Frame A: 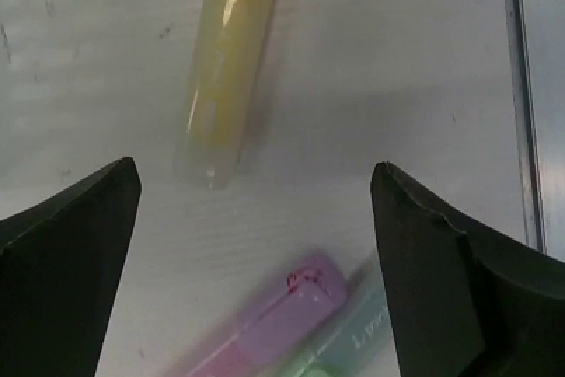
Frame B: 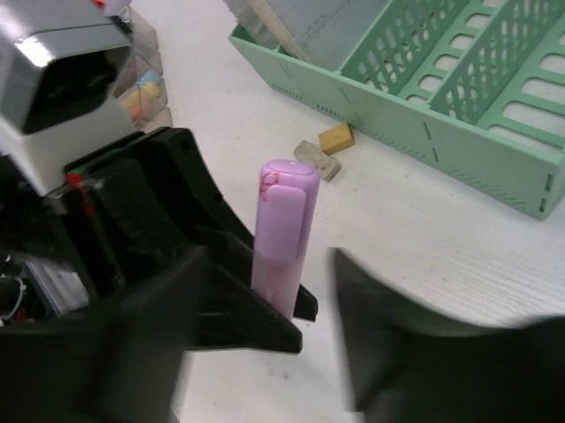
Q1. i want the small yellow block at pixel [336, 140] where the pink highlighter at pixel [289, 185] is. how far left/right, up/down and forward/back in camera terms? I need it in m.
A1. Left: 0.051 meters, down: 0.064 meters, back: 0.213 meters

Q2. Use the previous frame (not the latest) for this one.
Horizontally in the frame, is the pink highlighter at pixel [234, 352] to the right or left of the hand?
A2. Left

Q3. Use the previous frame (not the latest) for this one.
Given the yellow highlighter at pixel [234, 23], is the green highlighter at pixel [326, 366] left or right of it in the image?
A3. Right

